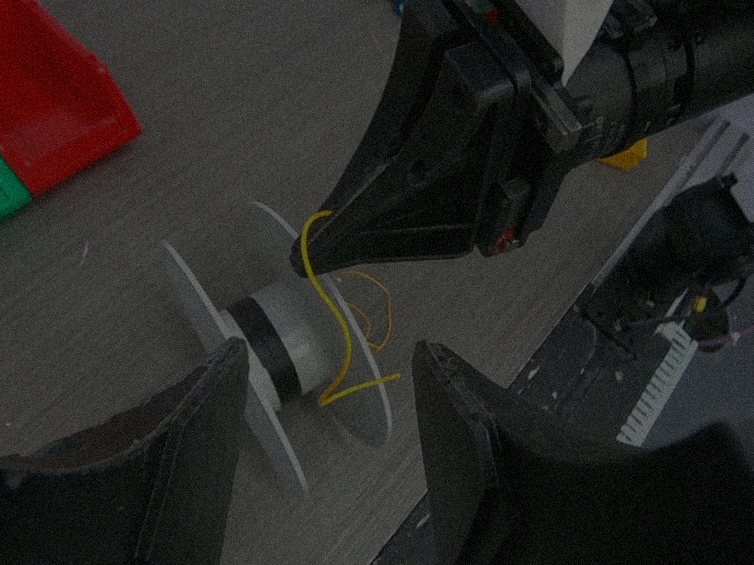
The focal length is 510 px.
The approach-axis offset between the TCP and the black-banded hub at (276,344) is 9.7 cm.
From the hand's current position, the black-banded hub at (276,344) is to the left.
